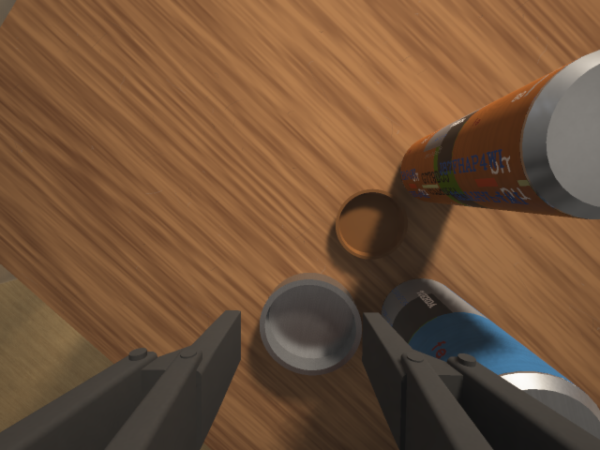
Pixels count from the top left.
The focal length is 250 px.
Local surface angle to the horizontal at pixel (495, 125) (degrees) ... 90°
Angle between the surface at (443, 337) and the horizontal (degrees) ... 90°
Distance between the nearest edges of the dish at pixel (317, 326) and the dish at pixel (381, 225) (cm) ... 2.8 centimetres
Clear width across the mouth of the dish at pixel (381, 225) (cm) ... 5.3 centimetres
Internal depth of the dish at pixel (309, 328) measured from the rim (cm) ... 1.5 centimetres
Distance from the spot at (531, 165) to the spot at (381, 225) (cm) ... 13.5 centimetres
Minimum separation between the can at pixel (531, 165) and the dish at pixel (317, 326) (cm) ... 9.5 centimetres
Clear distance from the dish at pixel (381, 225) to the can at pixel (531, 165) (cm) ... 1.1 centimetres
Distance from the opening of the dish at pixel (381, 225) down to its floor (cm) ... 0.7 centimetres
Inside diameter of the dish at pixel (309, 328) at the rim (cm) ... 7.7 centimetres
